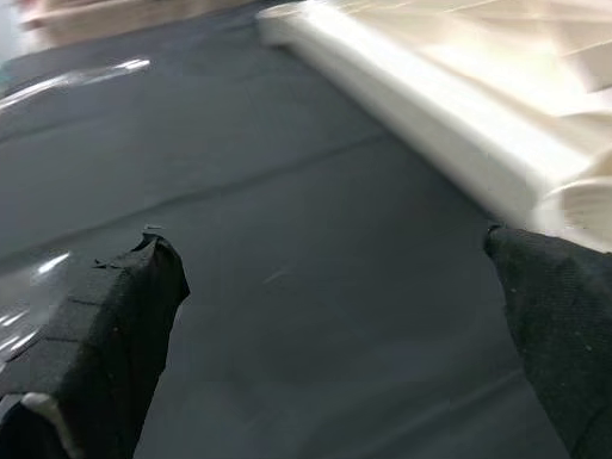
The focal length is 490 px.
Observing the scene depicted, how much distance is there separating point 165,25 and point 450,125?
1.916 ft

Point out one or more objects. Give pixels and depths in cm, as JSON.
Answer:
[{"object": "tabletop", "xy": [375, 180], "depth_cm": 31.3}]

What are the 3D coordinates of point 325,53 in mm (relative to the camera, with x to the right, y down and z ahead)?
(20, -175, 482)

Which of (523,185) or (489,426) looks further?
(523,185)

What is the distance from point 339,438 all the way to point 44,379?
0.13 meters

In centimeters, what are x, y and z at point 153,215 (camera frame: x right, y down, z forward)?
(-9.7, -0.9, 31.3)

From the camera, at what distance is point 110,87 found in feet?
1.73

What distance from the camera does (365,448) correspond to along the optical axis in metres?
0.17

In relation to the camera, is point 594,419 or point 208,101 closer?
point 594,419

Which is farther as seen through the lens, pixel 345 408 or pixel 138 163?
pixel 138 163

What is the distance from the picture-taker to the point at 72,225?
12.44 inches

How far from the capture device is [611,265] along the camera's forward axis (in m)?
0.08

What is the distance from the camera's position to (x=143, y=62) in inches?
23.09

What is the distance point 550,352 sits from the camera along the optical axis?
83 mm

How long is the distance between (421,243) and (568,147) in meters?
0.10

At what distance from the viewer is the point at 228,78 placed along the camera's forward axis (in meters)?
0.51

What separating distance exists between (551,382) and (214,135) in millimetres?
349

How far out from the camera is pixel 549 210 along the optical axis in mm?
219
